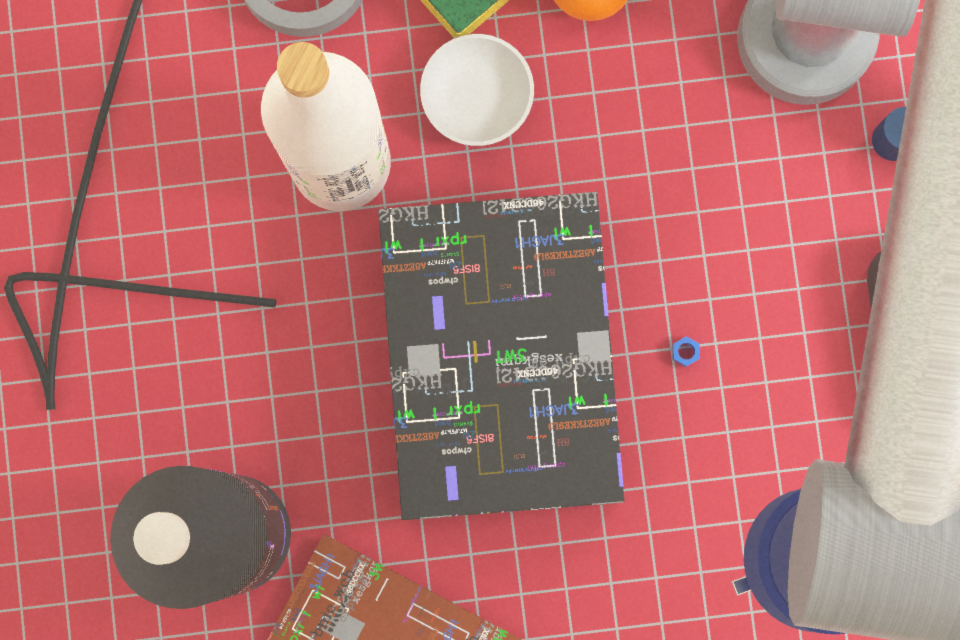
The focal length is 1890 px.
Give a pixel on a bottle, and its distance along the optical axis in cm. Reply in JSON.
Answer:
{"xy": [326, 127], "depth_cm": 120.4}

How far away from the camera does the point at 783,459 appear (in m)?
1.404

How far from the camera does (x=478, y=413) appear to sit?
4.404 ft

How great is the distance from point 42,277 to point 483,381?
1.131 ft

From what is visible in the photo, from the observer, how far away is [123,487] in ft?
4.603

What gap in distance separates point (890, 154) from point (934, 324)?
595 millimetres

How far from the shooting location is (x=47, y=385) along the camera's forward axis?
1.405 meters

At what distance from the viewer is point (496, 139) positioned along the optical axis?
1.407 meters

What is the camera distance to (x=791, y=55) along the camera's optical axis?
1.387 meters

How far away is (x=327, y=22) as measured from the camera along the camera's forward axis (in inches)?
55.70

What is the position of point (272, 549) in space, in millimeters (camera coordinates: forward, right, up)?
(1286, -141, -156)

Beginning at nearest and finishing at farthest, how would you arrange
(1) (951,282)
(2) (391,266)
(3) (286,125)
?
(1) (951,282) → (3) (286,125) → (2) (391,266)

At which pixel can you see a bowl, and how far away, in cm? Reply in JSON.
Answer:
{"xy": [477, 89], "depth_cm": 142.9}

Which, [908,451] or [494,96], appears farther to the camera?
[494,96]

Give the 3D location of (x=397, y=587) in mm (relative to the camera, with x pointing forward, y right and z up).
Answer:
(1384, -60, -196)

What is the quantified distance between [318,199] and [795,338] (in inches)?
14.54

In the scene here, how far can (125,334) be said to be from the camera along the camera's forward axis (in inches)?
55.70

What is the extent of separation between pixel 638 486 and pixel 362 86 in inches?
14.88

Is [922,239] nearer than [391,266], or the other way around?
[922,239]
